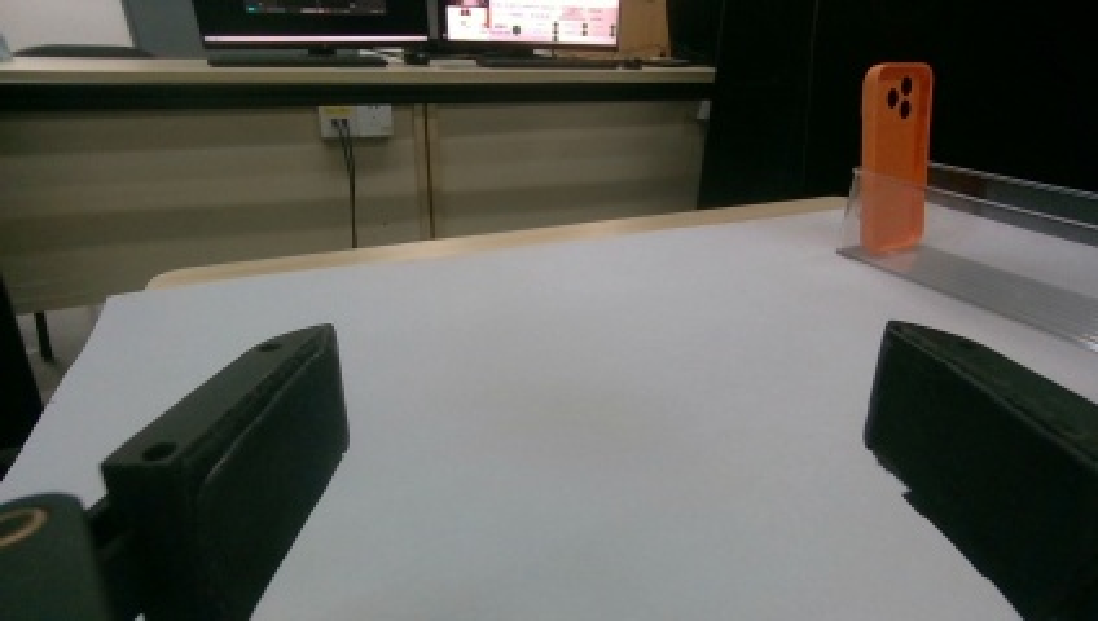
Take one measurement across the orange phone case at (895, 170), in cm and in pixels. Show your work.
Physical size ≈ 15.4 cm
Opposite edges: (893, 250), (898, 64)
Size in pixels = √((898 - 893)² + (250 - 64)²) = 186 px
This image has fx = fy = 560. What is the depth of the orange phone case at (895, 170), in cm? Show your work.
Distance from the camera = focal length · physical size / size in pixels = 560 · 15.4 / 186 = 46.4 cm
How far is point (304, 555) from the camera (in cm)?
19.6
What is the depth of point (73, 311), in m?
1.689
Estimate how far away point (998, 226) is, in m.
0.376
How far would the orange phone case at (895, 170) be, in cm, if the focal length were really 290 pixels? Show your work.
Distance from the camera = focal length · physical size / size in pixels = 290 · 15.4 / 186 = 24.0 cm
